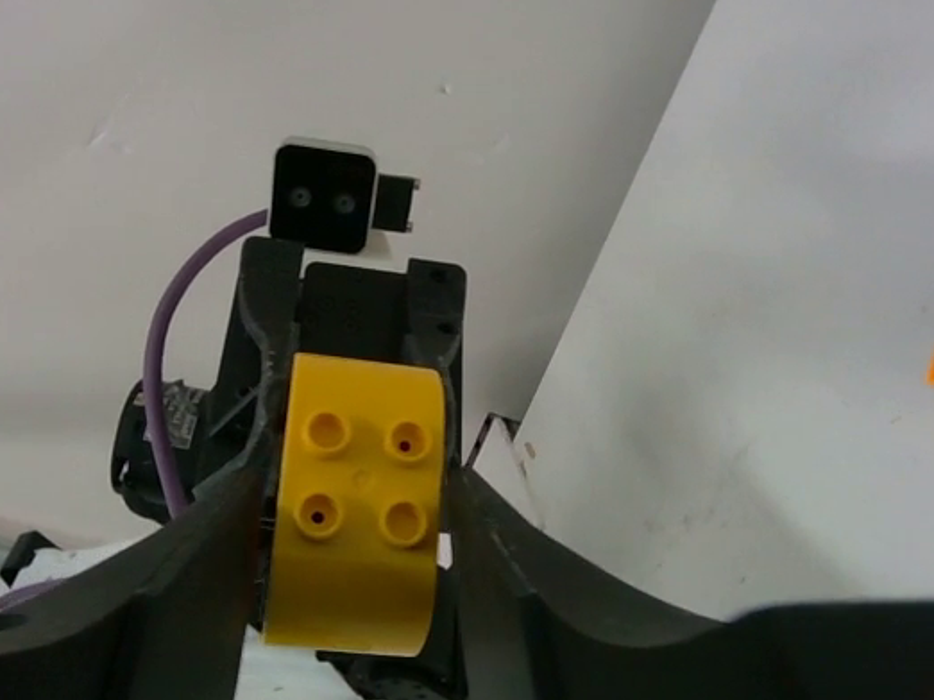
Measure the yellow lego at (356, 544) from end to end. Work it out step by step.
Actual size ≈ 5.9 cm
Edges: (345, 650), (375, 363)
Size in pixels = √((375 − 345)² + (650 − 363)²) = 289 px
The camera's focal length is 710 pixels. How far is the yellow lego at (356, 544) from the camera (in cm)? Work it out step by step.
Distance = focal length × actual size ÷ size in pixels = 710 × 5.9 ÷ 289 = 14.5 cm
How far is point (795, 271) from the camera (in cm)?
35.1
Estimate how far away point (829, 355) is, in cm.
31.3
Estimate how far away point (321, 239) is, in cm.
29.5
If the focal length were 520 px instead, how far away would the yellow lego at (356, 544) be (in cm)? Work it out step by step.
Distance = focal length × actual size ÷ size in pixels = 520 × 5.9 ÷ 289 = 10.6 cm
